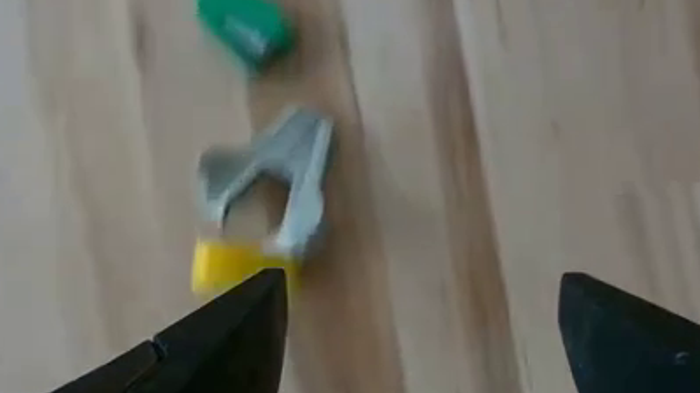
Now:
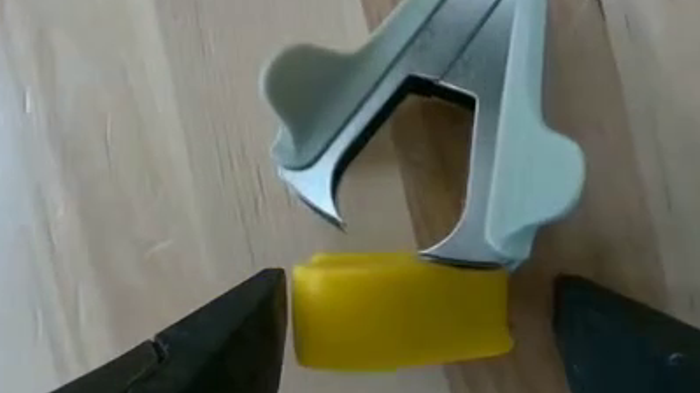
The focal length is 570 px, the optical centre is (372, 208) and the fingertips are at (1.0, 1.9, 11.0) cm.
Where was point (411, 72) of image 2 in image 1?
[266, 163]
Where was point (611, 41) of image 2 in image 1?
[365, 149]
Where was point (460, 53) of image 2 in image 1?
[290, 152]
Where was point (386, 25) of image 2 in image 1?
[257, 138]
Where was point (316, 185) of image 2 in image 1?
[219, 207]
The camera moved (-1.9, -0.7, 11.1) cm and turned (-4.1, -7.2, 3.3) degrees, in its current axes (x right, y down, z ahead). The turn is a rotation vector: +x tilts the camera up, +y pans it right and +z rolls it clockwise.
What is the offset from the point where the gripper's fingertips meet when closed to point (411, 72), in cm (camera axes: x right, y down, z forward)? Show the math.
Same point in image 1: (266, 163)
Lens distortion: small
Without the rotation = (266, 163) rotated by (4.1, 7.2, -3.3) degrees = (335, 127)
Shift in x = 335 - 411 = -76 px
Pixels from centre = 335 - 372 = -37 px
Depth = (focal length * move right - pixels from centre * move ahead) / shift = (570 * (-1.9) - (-37) * 11.1) / (-76) = (-1083 - (-410.7)) / (-76) = -672.3 / (-76) = 8.8 cm
Right of the camera = (x - centre x) * depth / focal length = (411 - 372) * 8.8 / 570 = 0.6 cm
Down from the camera = (y - centre y) * depth / focal length = (72 - 208) * 8.8 / 570 = -2.1 cm
From the fingertips = (right, down, depth) - fingertips = (0.6, -2.1, 8.8) - (1.0, 1.9, 11.0) = (-0.4, -4.0, -2.2) cm
Between the fingers? no
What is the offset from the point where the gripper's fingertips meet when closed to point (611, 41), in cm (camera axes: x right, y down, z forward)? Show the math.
Same point in image 1: (365, 149)
Lens distortion: small
Without the rotation = (365, 149) rotated by (4.1, 7.2, -3.3) degrees = (433, 105)
Shift in x = 433 - 611 = -178 px
Pixels from centre = 433 - 372 = 61 px
Depth = (focal length * move right - pixels from centre * move ahead) / shift = (570 * (-1.9) - 61 * 11.1) / (-178) = (-1083 - 677.1) / (-178) = -1760.1 / (-178) = 9.9 cm
Right of the camera = (x - centre x) * depth / focal length = (611 - 372) * 9.9 / 570 = 4.2 cm
Down from the camera = (y - centre y) * depth / focal length = (41 - 208) * 9.9 / 570 = -2.9 cm
From the fingertips = (right, down, depth) - fingertips = (4.2, -2.9, 9.9) - (1.0, 1.9, 11.0) = (3.2, -4.8, -1.1) cm
Between the fingers? no
